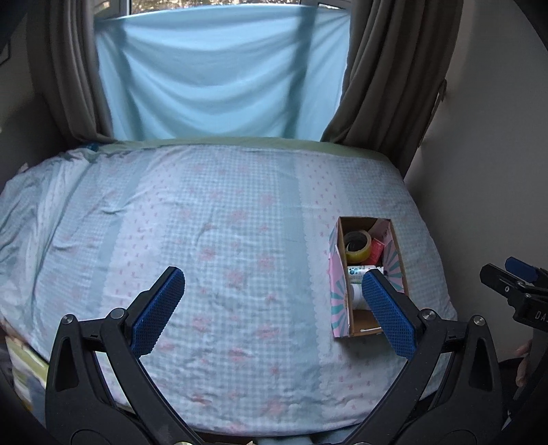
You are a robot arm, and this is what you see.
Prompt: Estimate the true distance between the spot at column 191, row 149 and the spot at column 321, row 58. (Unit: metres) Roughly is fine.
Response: roughly 0.76 m

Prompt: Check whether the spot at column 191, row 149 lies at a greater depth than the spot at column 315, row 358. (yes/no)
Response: yes

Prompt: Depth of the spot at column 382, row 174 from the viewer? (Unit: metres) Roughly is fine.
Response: roughly 0.85 m

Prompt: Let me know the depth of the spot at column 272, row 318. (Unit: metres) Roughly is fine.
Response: roughly 0.48 m

